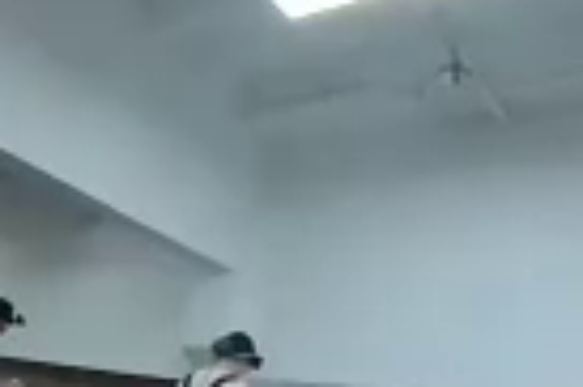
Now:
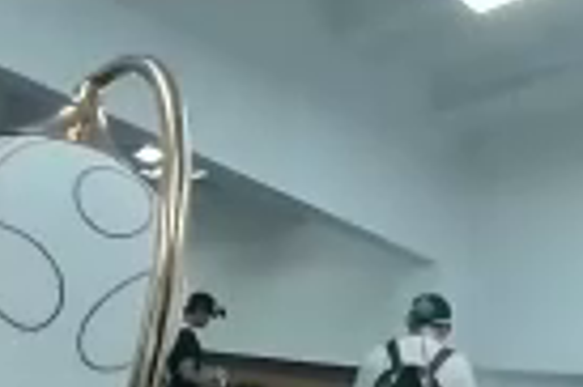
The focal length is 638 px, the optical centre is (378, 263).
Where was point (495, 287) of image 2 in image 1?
[291, 298]
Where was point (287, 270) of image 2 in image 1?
[77, 273]
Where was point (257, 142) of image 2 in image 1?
[57, 136]
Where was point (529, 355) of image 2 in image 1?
[321, 367]
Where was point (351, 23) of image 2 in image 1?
[162, 17]
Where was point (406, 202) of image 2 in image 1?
[205, 206]
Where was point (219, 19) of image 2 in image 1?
out of view
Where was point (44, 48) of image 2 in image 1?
out of view
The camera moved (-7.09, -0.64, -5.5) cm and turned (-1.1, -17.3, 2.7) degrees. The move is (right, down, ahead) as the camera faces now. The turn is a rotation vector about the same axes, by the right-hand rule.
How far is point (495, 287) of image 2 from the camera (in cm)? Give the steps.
In image 1: (291, 298)
Lens distortion: small
Corrected for the turn = (291, 298) rotated by (1.1, 17.3, -2.7) degrees = (487, 285)
Parallax in x = 487 − 495 = -8 px, too small to triangulate
Estimated depth ≈ 398.9 cm
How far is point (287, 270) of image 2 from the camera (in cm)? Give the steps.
In image 1: (77, 273)
Lens distortion: too large to triangulate
Estimated depth ≈ 558.8 cm
